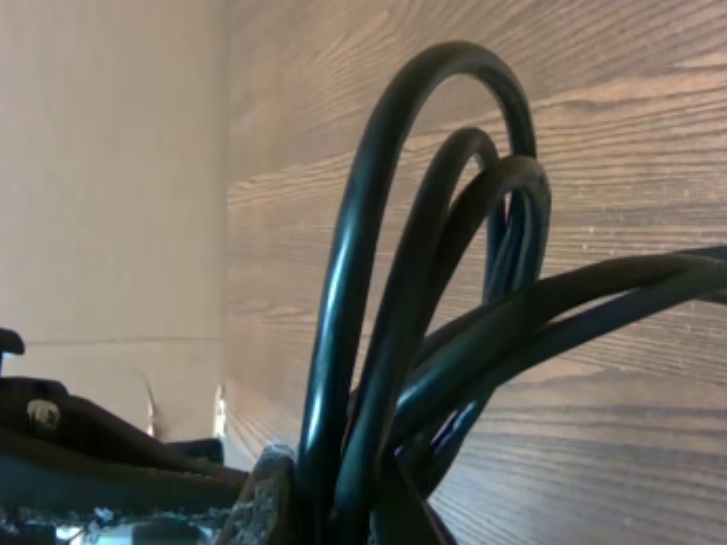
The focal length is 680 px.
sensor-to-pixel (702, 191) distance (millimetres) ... 335
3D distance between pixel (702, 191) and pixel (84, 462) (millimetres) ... 317
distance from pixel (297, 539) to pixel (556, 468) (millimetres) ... 386
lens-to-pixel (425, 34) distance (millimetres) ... 546
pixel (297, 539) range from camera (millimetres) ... 72
